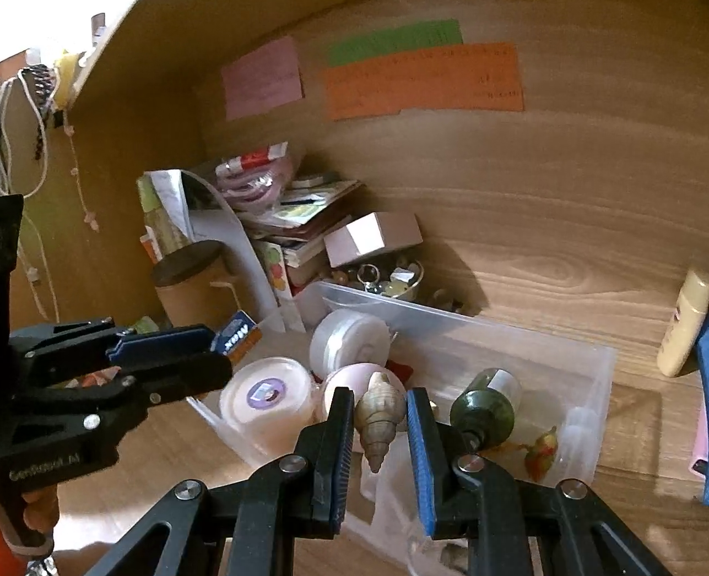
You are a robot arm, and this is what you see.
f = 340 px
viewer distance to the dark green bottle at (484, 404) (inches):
7
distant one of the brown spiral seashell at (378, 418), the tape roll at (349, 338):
tape roll
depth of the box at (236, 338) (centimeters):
15
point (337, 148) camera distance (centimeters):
36
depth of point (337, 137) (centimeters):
36
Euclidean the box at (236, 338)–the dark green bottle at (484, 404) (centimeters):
14
